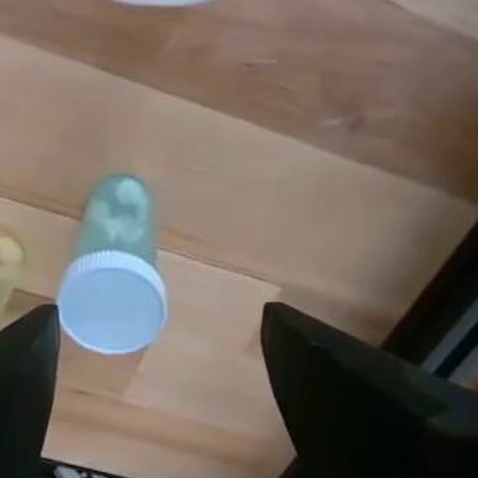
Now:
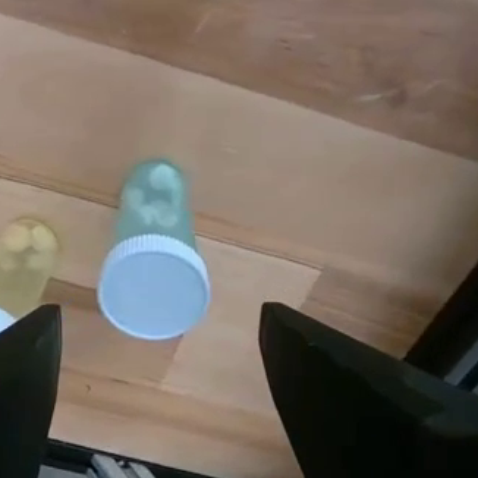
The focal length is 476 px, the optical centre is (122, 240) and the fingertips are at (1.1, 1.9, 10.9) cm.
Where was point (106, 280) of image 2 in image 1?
[65, 294]
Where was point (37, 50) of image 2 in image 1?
[10, 64]
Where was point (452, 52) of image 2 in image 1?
[407, 82]
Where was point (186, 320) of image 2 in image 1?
[145, 335]
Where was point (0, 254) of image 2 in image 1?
out of view
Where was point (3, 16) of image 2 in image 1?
out of view
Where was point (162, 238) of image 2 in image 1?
[121, 254]
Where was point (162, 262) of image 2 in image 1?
[121, 279]
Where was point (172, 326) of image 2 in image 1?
[130, 341]
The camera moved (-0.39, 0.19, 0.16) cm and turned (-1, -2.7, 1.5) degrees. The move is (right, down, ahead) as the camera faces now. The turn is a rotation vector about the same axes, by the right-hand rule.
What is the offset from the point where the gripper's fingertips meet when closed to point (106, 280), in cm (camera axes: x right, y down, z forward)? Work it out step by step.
In image 1: (65, 294)
Lens distortion: small
Without the rotation = (65, 294) rotated by (1, 2.7, -1.5) degrees = (89, 287)
Parallax in x = 89 - 106 = -17 px
Pixels from centre = 89 - 122 = -33 px
Depth = (focal length × move right - pixels from centre × move ahead) / parallax = (476 × (-0.39) - (-33) × 0.16) / (-17) = (-185.64 - (-5.28)) / (-17) = -180.36 / (-17) = 10.6 cm
Right of the camera = (x - centre x) × depth / focal length = (106 - 122) × 10.6 / 476 = -0.4 cm
Down from the camera = (y - centre y) × depth / focal length = (280 - 240) × 10.6 / 476 = 0.9 cm
From the fingertips = (right, down, depth) - fingertips = (-0.4, 0.9, 10.6) - (1.1, 1.9, 10.9) = (-1.5, -1.0, -0.3) cm
Is that point where the fingertips would close? yes
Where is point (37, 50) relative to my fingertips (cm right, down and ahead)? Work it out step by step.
In image 1: (10, 64)
Lens distortion: small
Without the rotation = (10, 64) rotated by (1, 2.7, -1.5) degrees = (28, 59)
Parallax in x = 28 - 37 = -9 px, too small to triangulate
Depth ≈ 14.3 cm
Right of the camera = (x - centre x) × depth / focal length = (37 - 122) × 14.3 / 476 = -2.6 cm
Down from the camera = (y - centre y) × depth / focal length = (50 - 240) × 14.3 / 476 = -5.7 cm
From the fingertips = (right, down, depth) - fingertips = (-2.6, -5.7, 14.3) - (1.1, 1.9, 10.9) = (-3.7, -7.6, 3.4) cm
Is that point where the fingertips would close? no
